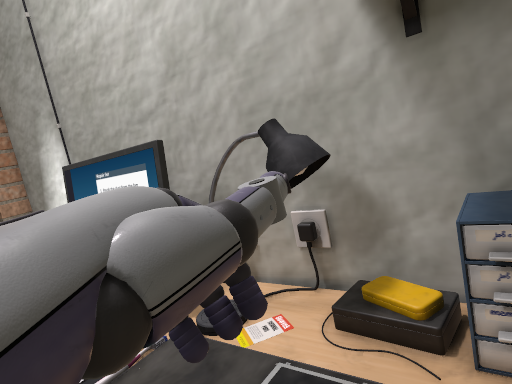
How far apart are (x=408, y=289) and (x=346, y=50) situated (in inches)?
16.57

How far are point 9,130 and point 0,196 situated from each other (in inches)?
12.05

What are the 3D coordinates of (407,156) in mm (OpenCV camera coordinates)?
(264, -62, 591)

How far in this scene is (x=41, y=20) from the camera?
3.871 feet

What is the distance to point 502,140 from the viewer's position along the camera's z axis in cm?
50.8

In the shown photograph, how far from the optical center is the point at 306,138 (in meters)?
0.558

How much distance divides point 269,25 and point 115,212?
68.6 centimetres

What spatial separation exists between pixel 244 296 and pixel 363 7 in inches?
22.70

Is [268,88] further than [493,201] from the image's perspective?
Yes

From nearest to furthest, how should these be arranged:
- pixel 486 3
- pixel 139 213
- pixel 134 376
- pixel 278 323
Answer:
pixel 139 213 → pixel 486 3 → pixel 134 376 → pixel 278 323

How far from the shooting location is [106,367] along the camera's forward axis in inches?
2.86

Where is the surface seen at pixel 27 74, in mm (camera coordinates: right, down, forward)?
(-898, -462, 1333)

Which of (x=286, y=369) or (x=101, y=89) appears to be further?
(x=101, y=89)

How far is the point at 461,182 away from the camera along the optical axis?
552mm

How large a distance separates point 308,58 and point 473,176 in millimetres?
356

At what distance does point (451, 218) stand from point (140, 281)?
611mm

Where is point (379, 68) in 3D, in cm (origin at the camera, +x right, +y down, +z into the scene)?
(21.3, -21.3, 58.4)

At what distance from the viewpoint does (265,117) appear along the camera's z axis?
74.1cm

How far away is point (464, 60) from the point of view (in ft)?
1.680

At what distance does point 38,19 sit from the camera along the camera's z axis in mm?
1190

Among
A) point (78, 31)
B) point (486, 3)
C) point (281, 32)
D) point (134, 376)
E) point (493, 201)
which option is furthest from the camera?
point (78, 31)

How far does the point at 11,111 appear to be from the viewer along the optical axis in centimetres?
150.1

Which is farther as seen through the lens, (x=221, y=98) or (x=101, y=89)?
(x=101, y=89)
